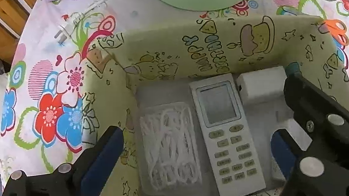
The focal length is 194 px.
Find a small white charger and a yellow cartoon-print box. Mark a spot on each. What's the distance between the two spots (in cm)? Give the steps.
Small white charger: at (261, 85), depth ≈ 17.0 cm
Yellow cartoon-print box: at (219, 46), depth ≈ 15.7 cm
Gap in the image plane ≈ 5.3 cm
Depth gap = 17.0 - 15.7 = 1.3 cm
Total distance = √(gap in the image plane² + depth gap²) = √(5.3² + 1.3²) = 5.5 cm
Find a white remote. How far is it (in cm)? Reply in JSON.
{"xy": [227, 138], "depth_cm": 16.9}
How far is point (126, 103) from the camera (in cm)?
16.8
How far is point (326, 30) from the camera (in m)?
0.136
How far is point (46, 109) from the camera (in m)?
0.206
